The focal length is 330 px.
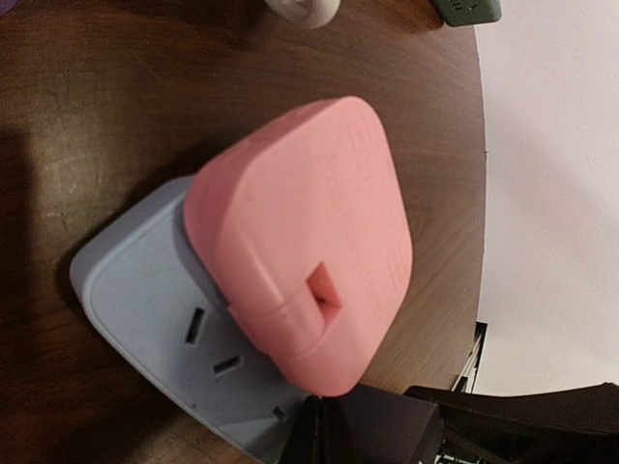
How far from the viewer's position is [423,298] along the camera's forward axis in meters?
0.242

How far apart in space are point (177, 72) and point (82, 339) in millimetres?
75

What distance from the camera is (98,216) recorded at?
66mm

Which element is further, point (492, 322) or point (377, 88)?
point (492, 322)

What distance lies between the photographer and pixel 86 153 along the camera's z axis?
62 mm

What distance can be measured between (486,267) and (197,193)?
20.99 inches

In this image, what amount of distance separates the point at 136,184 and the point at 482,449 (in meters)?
0.149

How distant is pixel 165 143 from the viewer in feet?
0.257

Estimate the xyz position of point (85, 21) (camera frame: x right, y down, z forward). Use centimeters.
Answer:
(-5.7, -5.4, 5.3)

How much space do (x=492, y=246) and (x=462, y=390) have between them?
0.238 meters

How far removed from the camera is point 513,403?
8.2cm

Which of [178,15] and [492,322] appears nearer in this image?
[178,15]

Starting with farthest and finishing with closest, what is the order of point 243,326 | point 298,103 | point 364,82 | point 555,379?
1. point 555,379
2. point 364,82
3. point 298,103
4. point 243,326

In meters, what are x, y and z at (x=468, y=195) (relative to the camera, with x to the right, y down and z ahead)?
(0.165, -0.050, 0.328)

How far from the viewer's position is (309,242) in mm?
61

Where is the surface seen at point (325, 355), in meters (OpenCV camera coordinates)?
(0.002, 0.025, 0.069)

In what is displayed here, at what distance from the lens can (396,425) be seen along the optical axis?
0.283ft

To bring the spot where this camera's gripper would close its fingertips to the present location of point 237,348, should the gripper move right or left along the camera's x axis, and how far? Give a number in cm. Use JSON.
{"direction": "left", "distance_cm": 1.9}

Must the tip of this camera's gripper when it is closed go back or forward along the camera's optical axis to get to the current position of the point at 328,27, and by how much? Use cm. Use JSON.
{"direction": "forward", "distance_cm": 3.0}

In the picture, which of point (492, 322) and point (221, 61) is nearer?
point (221, 61)

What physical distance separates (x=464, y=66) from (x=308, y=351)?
0.365 meters

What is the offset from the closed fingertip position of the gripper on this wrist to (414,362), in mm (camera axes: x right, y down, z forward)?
(79, 48, 157)

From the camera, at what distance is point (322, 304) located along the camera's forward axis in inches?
2.86

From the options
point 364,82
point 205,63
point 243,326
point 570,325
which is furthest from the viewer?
point 570,325

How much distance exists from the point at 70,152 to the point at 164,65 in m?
0.035

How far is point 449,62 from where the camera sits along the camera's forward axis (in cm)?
25.7

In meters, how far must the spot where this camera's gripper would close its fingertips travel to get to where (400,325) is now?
0.133
